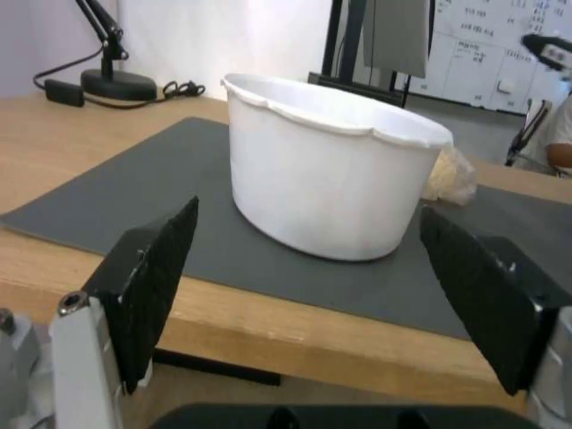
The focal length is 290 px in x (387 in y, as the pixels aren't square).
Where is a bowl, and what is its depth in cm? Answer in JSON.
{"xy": [333, 173], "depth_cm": 21.8}
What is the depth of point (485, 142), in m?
3.001
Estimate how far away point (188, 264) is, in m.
0.228
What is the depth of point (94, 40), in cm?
71.7
